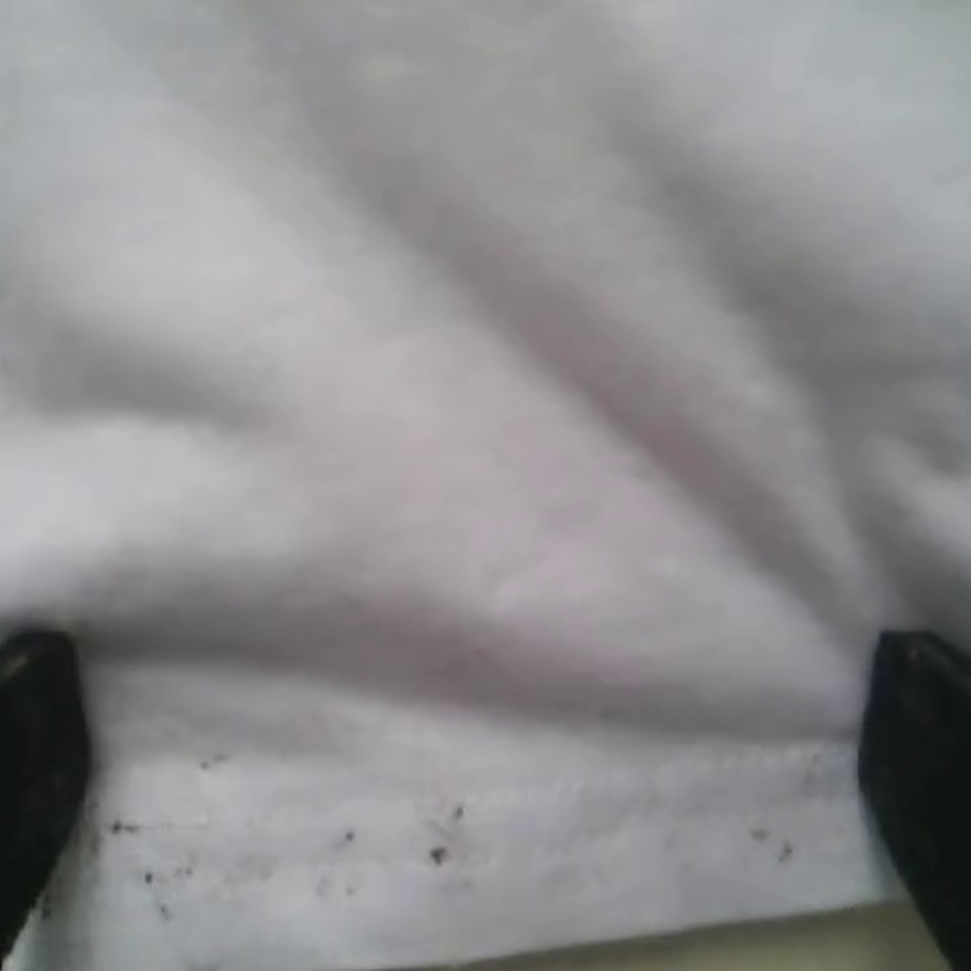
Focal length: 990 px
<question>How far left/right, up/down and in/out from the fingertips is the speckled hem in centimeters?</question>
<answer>left: 0.1, down: 1.2, back: 0.7</answer>
